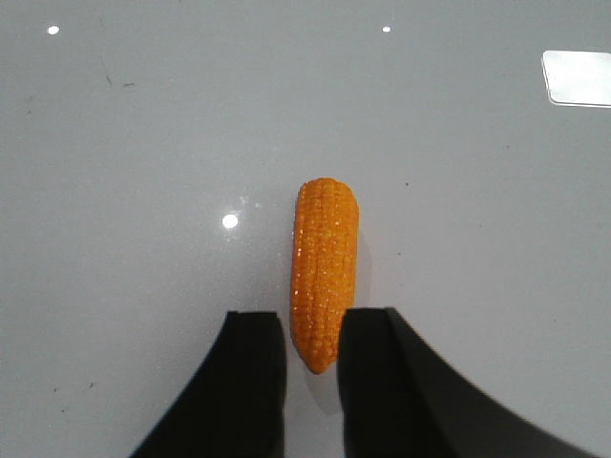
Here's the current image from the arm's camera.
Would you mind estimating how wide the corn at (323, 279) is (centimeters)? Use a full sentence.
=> The corn at (323, 279) measures 4.0 cm across.
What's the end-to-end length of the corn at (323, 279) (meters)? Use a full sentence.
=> The longest visible dimension of the corn at (323, 279) is 0.132 m.
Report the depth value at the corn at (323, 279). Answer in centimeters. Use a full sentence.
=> Measured from the camera, the corn at (323, 279) is 29.4 cm away.
